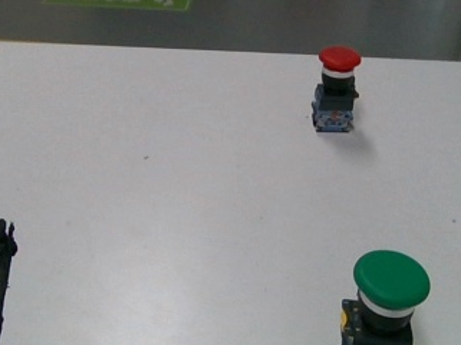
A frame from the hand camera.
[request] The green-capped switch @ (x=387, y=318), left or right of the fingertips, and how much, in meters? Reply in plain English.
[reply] The off-center distance of the green-capped switch @ (x=387, y=318) from the gripper centerline is 0.088 meters to the right.
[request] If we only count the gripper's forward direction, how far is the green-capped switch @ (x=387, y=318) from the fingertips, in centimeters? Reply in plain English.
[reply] Along the gripper's pointing direction, the green-capped switch @ (x=387, y=318) lies ahead of the fingertips by 11.9 centimeters.
